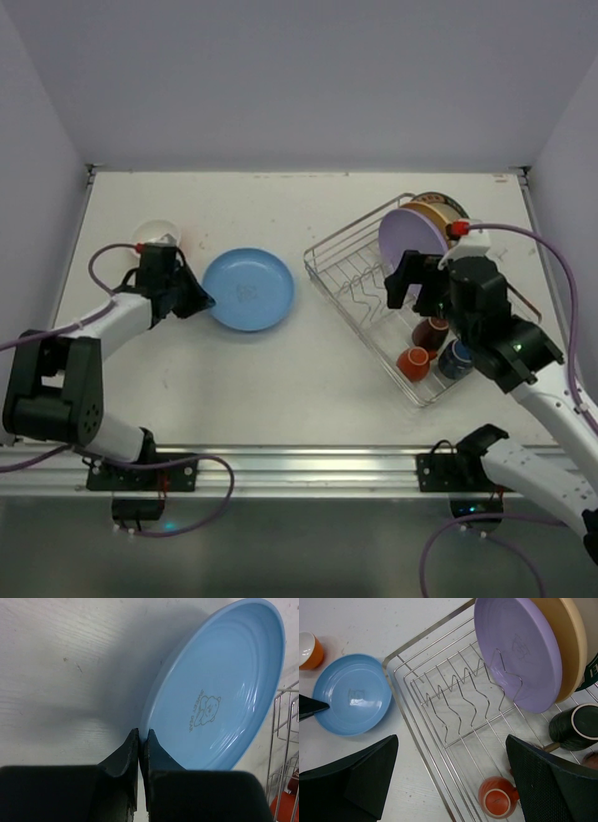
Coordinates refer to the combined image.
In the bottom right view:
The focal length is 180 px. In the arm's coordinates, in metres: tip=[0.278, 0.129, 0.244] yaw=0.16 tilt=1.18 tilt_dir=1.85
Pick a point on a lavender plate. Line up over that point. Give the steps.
Lavender plate: pixel (518, 650)
Going straight down, the gripper lands at: (483, 753)
Gap right in the picture ≈ 0.071 m
Gap up in the picture ≈ 0.131 m
Picture right, in the arm's axes = (cos(yaw), sin(yaw)) = (cos(0.16), sin(0.16)) = (0.987, 0.159)
Picture up, in the arm's axes = (-sin(yaw), cos(yaw)) = (-0.159, 0.987)
Move = gap right × picture right + gap up × picture up = 0.071 × (0.987, 0.159) + 0.131 × (-0.159, 0.987) = (0.049, 0.141) m
Target = tip + move = (0.278, 0.129) + (0.049, 0.141) = (0.327, 0.270) m
Length of the move = √(0.049² + 0.141²) = 0.149 m
Lined up already (within 0.02 m)? 0.149 ≥ 0.02, so no
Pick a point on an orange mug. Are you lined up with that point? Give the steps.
Orange mug: pixel (497, 800)
Going straight down, the gripper lands at: (483, 753)
Gap right in the picture ≈ 0.026 m
Gap up in the picture ≈ -0.072 m
Picture right, in the arm's axes = (cos(yaw), sin(yaw)) = (cos(0.16), sin(0.16)) = (0.987, 0.159)
Picture up, in the arm's axes = (-sin(yaw), cos(yaw)) = (-0.159, 0.987)
Move = gap right × picture right + gap up × picture up = 0.026 × (0.987, 0.159) + (-0.072) × (-0.159, 0.987) = (0.037, -0.067) m
Target = tip + move = (0.278, 0.129) + (0.037, -0.067) = (0.315, 0.062) m
Length of the move = √(0.037² + (-0.067)²) = 0.077 m
Lined up (within 0.02 m)? 0.077 ≥ 0.02, so no
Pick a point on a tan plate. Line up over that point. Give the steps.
Tan plate: pixel (572, 640)
Going straight down, the gripper lands at: (483, 753)
Gap right in the picture ≈ 0.120 m
Gap up in the picture ≈ 0.104 m
Picture right, in the arm's axes = (cos(yaw), sin(yaw)) = (cos(0.16), sin(0.16)) = (0.987, 0.159)
Picture up, in the arm's axes = (-sin(yaw), cos(yaw)) = (-0.159, 0.987)
Move = gap right × picture right + gap up × picture up = 0.120 × (0.987, 0.159) + 0.104 × (-0.159, 0.987) = (0.102, 0.122) m
Target = tip + move = (0.278, 0.129) + (0.102, 0.122) = (0.380, 0.251) m
Length of the move = √(0.102² + 0.122²) = 0.159 m
Lined up already (within 0.02 m)? 0.159 ≥ 0.02, so no
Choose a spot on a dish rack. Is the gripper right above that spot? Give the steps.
Dish rack: pixel (439, 698)
Going straight down, the gripper lands at: (483, 753)
Gap right in the picture ≈ -0.091 m
Gap up in the picture ≈ 0.122 m
Picture right, in the arm's axes = (cos(yaw), sin(yaw)) = (cos(0.16), sin(0.16)) = (0.987, 0.159)
Picture up, in the arm's axes = (-sin(yaw), cos(yaw)) = (-0.159, 0.987)
Move = gap right × picture right + gap up × picture up = -0.091 × (0.987, 0.159) + 0.122 × (-0.159, 0.987) = (-0.109, 0.106) m
Target = tip + move = (0.278, 0.129) + (-0.109, 0.106) = (0.169, 0.235) m
Length of the move = √((-0.109)² + 0.106²) = 0.152 m
Lined up (within 0.02 m)? 0.152 ≥ 0.02, so no
